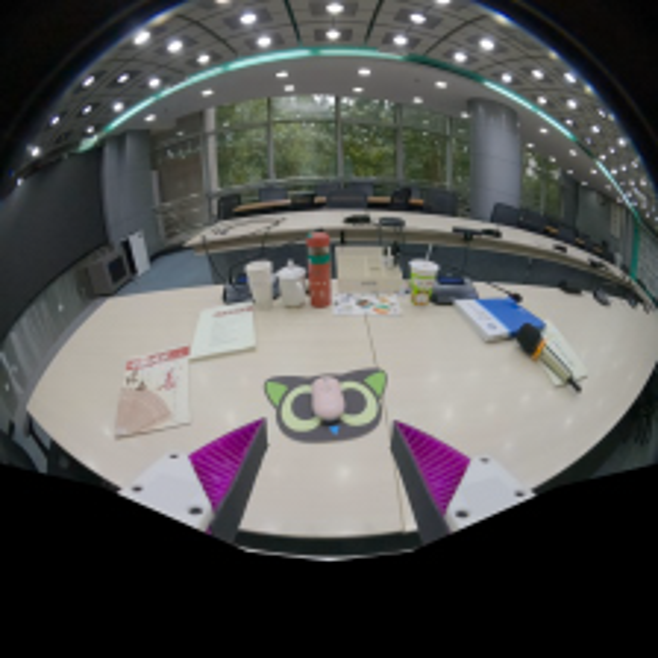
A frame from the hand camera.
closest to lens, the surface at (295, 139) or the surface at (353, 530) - the surface at (353, 530)
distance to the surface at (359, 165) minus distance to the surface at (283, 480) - 4088 mm
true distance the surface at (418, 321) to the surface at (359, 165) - 4962 mm
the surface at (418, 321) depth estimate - 710 mm
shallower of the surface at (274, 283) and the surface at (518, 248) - the surface at (274, 283)
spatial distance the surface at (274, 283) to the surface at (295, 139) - 4797 mm
